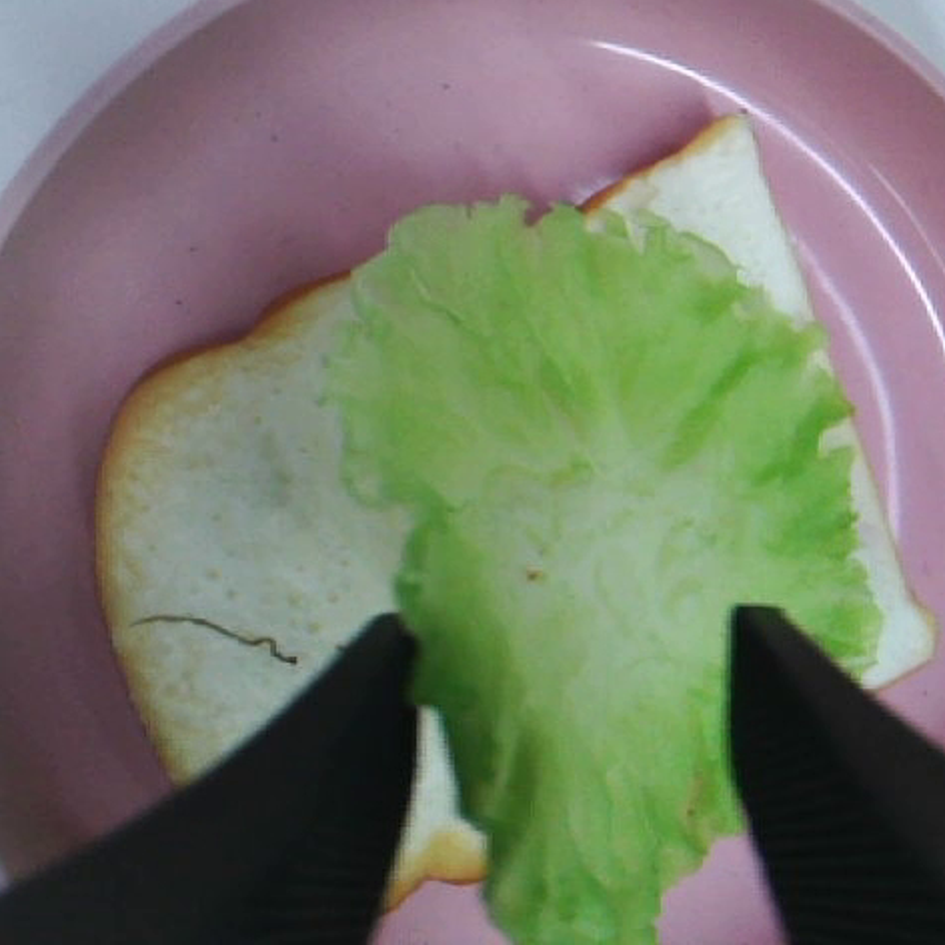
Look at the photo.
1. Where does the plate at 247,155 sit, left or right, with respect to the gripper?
left
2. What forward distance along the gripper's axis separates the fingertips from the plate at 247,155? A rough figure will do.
7 centimetres
